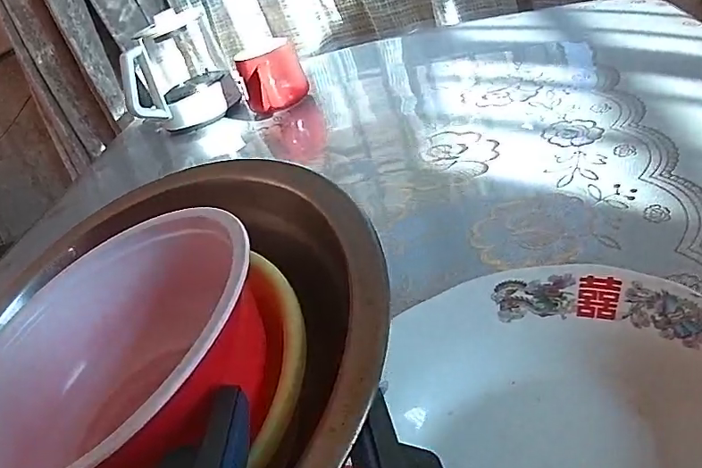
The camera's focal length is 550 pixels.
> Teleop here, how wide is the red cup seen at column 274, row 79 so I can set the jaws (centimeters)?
About 8.2 cm.
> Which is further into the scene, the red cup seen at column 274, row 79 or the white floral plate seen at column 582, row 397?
It's the red cup.
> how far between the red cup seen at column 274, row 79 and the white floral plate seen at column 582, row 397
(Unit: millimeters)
roughly 581 mm
